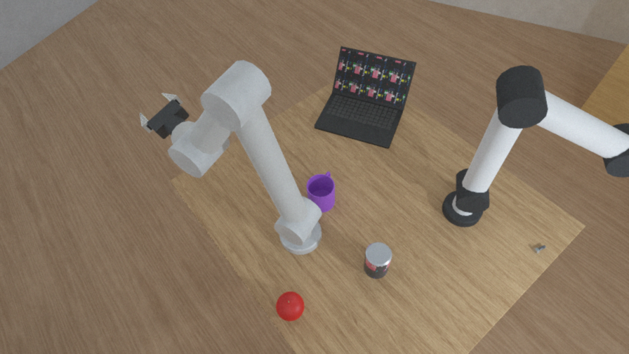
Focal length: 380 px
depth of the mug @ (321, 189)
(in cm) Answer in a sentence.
In camera coordinates, the mug @ (321, 189) has a depth of 133 cm.
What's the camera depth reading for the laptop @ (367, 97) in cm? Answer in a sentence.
The z-distance from the camera to the laptop @ (367, 97) is 155 cm.
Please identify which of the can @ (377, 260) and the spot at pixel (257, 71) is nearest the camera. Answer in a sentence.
Looking at the can @ (377, 260) and the spot at pixel (257, 71), the camera sits closer to the spot at pixel (257, 71).
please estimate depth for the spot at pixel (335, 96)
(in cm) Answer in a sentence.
The distance from the camera to the spot at pixel (335, 96) is 158 cm.
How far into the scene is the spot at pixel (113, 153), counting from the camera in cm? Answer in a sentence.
The estimated depth of the spot at pixel (113, 153) from the camera is 256 cm.
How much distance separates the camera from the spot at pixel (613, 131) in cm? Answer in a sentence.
The camera depth at the spot at pixel (613, 131) is 90 cm.
